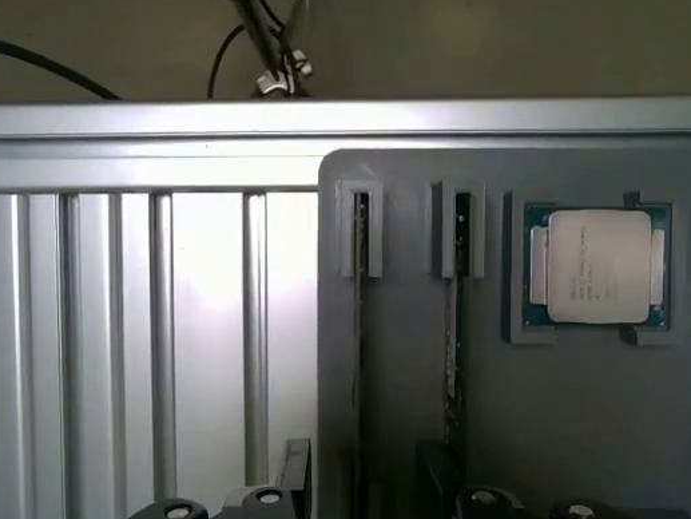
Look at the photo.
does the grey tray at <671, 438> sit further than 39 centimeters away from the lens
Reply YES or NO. NO.
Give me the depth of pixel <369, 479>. About 20.4 centimeters.
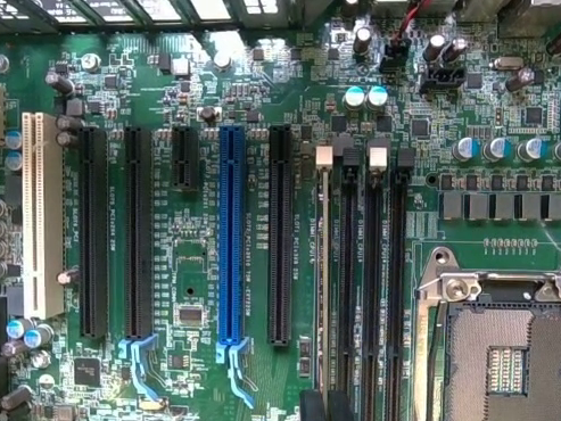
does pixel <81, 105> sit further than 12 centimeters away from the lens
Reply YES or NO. YES.
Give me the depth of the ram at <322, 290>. About 18.2 centimeters.
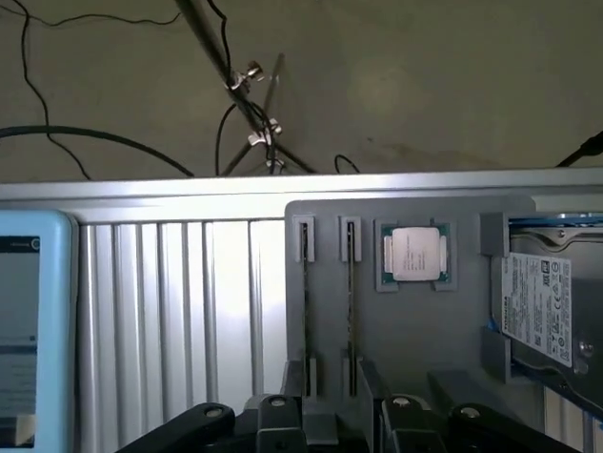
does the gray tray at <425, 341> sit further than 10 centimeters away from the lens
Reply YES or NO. YES.
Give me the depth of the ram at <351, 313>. About 30.6 centimeters.
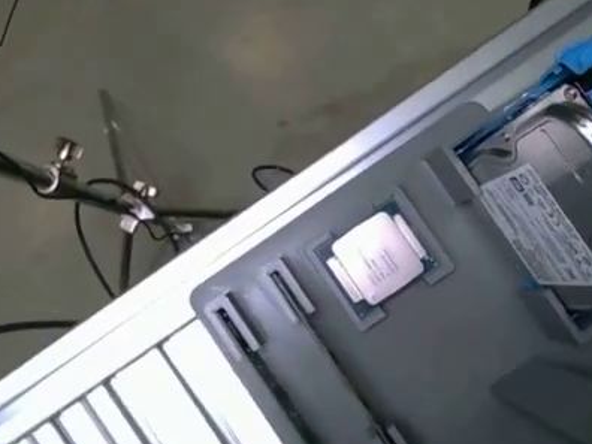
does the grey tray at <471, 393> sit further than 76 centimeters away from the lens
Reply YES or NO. NO.
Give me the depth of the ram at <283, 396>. About 32.7 centimeters.
